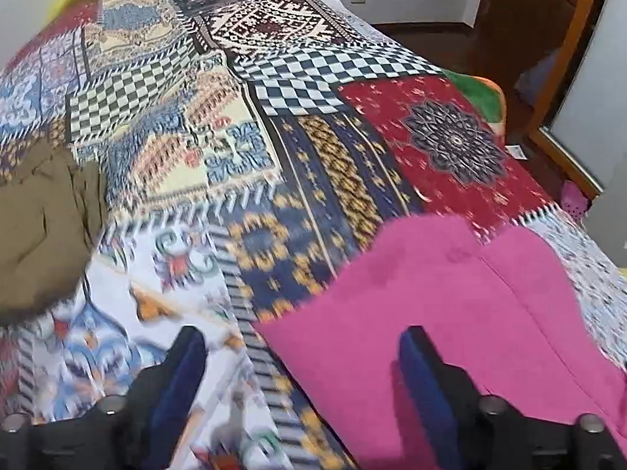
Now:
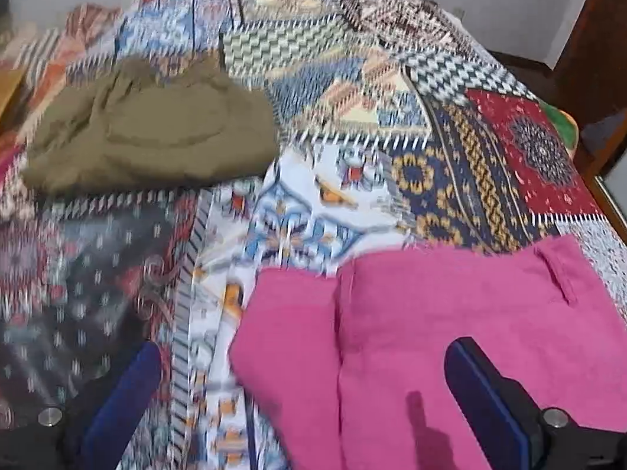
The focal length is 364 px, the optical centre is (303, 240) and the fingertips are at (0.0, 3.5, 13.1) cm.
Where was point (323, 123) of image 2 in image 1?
[133, 206]
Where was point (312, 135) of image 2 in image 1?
[121, 226]
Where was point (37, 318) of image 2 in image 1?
out of view
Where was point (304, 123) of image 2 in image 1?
[111, 212]
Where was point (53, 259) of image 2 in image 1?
out of view
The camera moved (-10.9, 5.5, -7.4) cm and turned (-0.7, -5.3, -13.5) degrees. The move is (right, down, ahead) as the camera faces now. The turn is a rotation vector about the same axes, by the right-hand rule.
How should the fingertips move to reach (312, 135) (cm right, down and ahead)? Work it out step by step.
Same point in image 1: (121, 226)
Lens distortion: too large to triangulate
Depth ≈ 31.8 cm
Right of the camera ≈ 0.8 cm
Down from the camera ≈ -9.5 cm
Offset = (right, down, depth) - fingertips = (0.8, -9.5, 31.8) - (0.0, 3.5, 13.1) = (0.8, -13.0, 18.7) cm
Is that point where the fingertips would close? no
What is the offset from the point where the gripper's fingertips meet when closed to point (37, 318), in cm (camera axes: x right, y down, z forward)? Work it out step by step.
Same point in image 1: out of view, so can't triangulate
Depth ≈ 19.2 cm
Right of the camera ≈ -17.9 cm
Down from the camera ≈ 5.3 cm
Offset = (right, down, depth) - fingertips = (-17.9, 5.3, 19.2) - (0.0, 3.5, 13.1) = (-17.9, 1.8, 6.1) cm
Is that point where the fingertips would close? no
